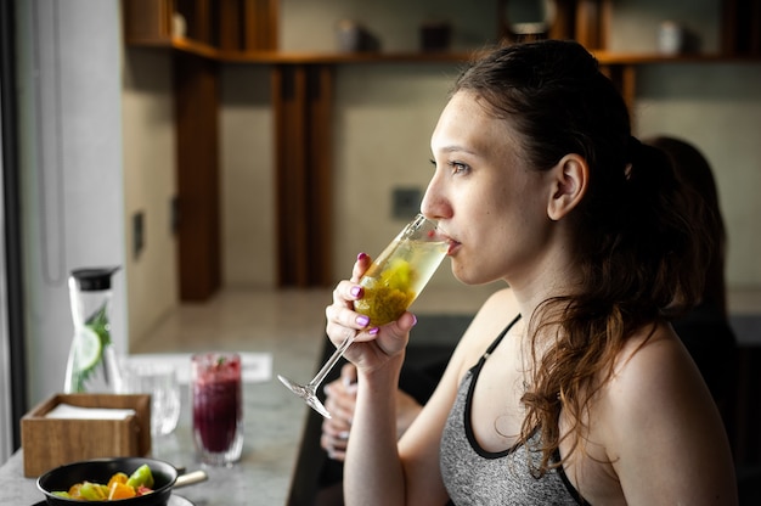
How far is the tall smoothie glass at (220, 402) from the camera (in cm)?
191.5
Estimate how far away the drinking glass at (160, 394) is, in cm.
207.2
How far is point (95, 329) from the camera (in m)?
1.978
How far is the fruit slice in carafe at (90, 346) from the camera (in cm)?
196.7
